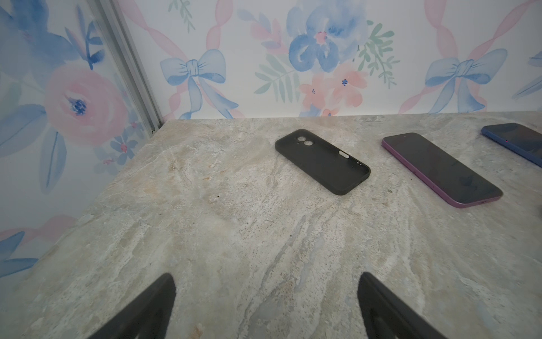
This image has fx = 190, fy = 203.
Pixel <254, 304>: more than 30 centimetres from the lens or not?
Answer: Nope
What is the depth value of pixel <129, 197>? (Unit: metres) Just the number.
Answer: 0.277
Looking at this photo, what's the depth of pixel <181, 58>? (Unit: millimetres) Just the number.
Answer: 402
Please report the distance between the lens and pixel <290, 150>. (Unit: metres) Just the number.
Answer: 0.324
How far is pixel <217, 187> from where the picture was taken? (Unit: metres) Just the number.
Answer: 0.284
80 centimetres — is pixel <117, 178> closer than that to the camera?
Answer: Yep
